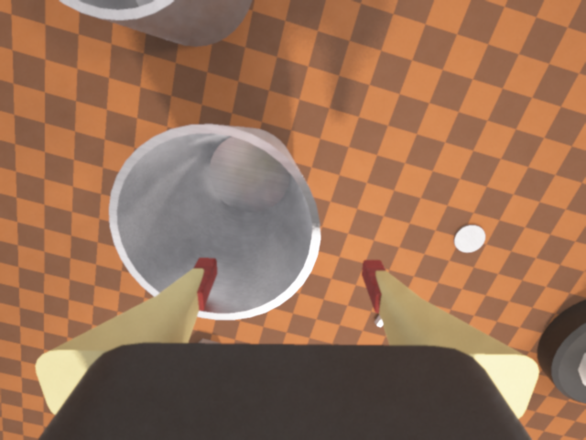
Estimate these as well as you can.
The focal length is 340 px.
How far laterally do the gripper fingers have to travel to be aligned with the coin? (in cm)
12.1 cm right.
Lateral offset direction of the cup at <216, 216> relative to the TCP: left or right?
Left.
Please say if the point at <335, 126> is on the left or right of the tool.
Right.
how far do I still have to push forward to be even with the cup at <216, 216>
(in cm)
5.8 cm.
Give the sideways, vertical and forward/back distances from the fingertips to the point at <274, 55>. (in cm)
0.9 cm left, 9.2 cm up and 8.1 cm forward.
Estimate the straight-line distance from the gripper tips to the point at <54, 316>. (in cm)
22.5 cm.
